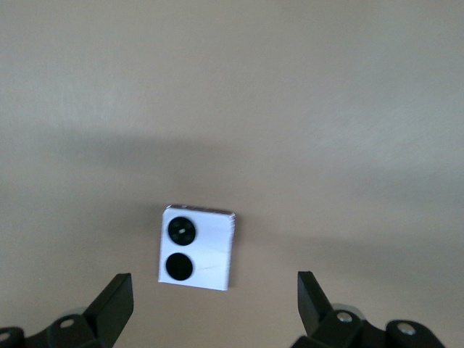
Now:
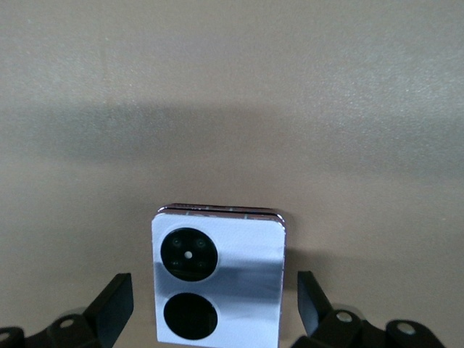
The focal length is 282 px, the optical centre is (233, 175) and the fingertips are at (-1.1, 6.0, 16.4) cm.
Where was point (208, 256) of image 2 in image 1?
[192, 233]
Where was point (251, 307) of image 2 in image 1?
[212, 262]
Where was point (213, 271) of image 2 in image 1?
[194, 240]
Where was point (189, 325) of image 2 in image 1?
[178, 271]
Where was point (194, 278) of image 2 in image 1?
[183, 244]
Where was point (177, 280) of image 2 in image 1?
[174, 245]
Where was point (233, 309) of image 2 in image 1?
[203, 263]
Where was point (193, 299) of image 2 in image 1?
[181, 256]
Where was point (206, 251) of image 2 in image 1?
[191, 230]
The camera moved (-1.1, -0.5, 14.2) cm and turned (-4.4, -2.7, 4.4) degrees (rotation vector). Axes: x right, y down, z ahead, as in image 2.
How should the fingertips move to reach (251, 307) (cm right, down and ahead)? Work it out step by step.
Match in image 1: (212, 262)
Lens distortion: small
Without the rotation = (212, 262) rotated by (4.4, 2.7, -4.4) degrees = (231, 239)
Shift in y = 239 - 307 = -68 px
Pixels from centre = 239 - 175 = 64 px
Depth = (focal length * move down - pixels from centre * move ahead) / shift = (282 * (-0.5) - 64 * 14.2) / (-68) = (-141 - 908.8) / (-68) = -1049.8 / (-68) = 15.4 cm
Right of the camera = (x - centre x) * depth / focal length = (251 - 233) * 15.4 / 282 = 1.0 cm
Down from the camera = (y - centre y) * depth / focal length = (307 - 175) * 15.4 / 282 = 7.2 cm
Offset = (right, down, depth) - fingertips = (1.0, 7.2, 15.4) - (-1.1, 6.0, 16.4) = (2.1, 1.2, -1.0) cm
Between the fingers? maybe
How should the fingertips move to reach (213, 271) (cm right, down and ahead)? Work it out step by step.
Match in image 1: (194, 240)
Lens distortion: small
Without the rotation = (194, 240) rotated by (4.4, 2.7, -4.4) degrees = (212, 220)
Shift in y = 220 - 271 = -51 px
Pixels from centre = 220 - 175 = 45 px
Depth = (focal length * move down - pixels from centre * move ahead) / shift = (282 * (-0.5) - 45 * 14.2) / (-51) = (-141 - 639) / (-51) = -780 / (-51) = 15.3 cm
Right of the camera = (x - centre x) * depth / focal length = (213 - 233) * 15.3 / 282 = -1.1 cm
Down from the camera = (y - centre y) * depth / focal length = (271 - 175) * 15.3 / 282 = 5.2 cm
Offset = (right, down, depth) - fingertips = (-1.1, 5.2, 15.3) - (-1.1, 6.0, 16.4) = (0.0, -0.8, -1.1) cm
Between the fingers? yes
